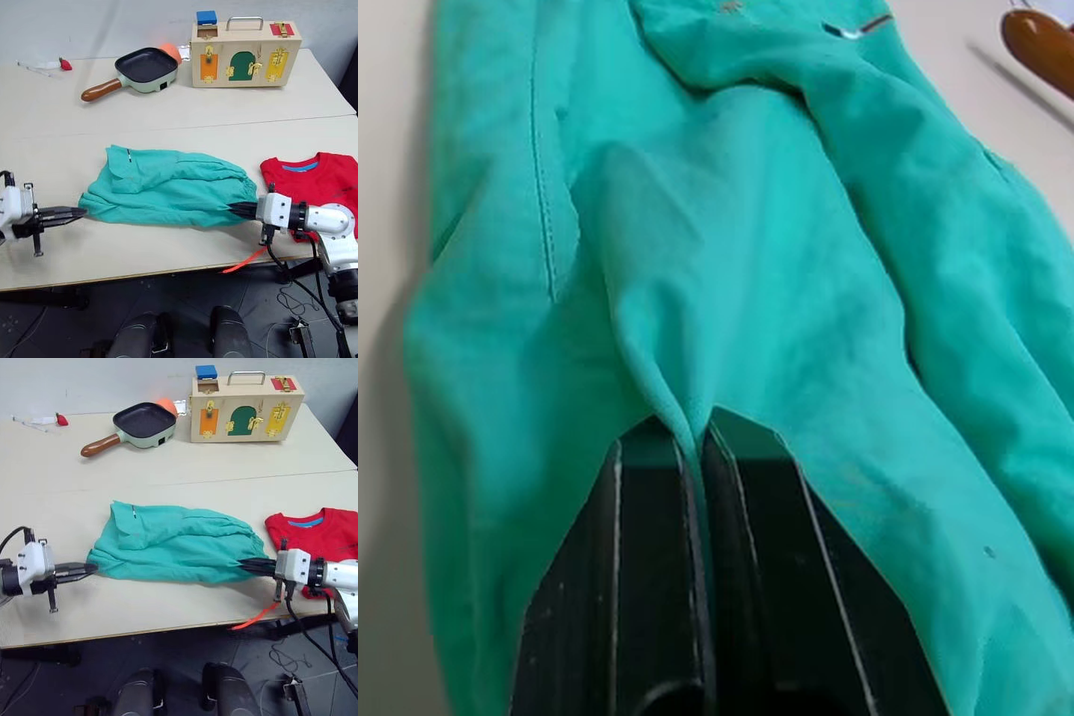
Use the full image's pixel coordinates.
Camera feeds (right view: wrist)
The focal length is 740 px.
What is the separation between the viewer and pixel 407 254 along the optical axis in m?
0.167

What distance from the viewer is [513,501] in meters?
0.104

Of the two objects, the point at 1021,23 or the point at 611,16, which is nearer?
the point at 611,16

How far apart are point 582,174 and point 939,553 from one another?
0.117m

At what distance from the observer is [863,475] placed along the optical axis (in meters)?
0.122

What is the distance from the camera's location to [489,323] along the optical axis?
0.126 m

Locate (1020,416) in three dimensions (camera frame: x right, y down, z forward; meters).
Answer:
(0.065, 0.013, 0.166)

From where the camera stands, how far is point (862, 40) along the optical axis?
0.924 feet

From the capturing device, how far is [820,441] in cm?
12.9

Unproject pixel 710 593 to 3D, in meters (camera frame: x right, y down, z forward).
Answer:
(-0.001, 0.022, 0.070)

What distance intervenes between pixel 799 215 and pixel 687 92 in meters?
0.078

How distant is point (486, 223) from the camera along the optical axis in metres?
0.139

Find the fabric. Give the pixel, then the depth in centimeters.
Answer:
(833, 233), 18.6 centimeters

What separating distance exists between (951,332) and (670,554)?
130 mm

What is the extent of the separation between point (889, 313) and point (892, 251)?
29mm

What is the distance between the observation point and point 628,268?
12.1 cm

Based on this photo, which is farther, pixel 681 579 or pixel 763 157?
pixel 763 157

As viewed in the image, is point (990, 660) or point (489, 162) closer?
point (990, 660)
